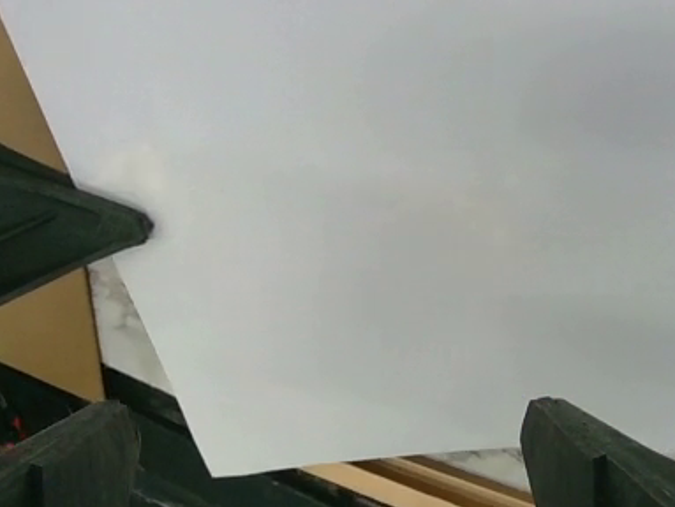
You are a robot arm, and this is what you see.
estimated 3D distance, the spot at pixel (501,287) to the spot at pixel (74,437) - 19.1 centimetres
estimated 3D distance, the spot at pixel (603,229) to the spot at pixel (60,110) - 21.7 centimetres
estimated 3D distance, the spot at pixel (348,224) to the spot at pixel (420,432) - 9.7 centimetres
farther of the spot at pixel (74,437) and the spot at pixel (603,229) - the spot at pixel (603,229)
the spot at pixel (420,432) depth estimate - 30.0 centimetres
the spot at pixel (501,287) camera distance - 27.3 centimetres
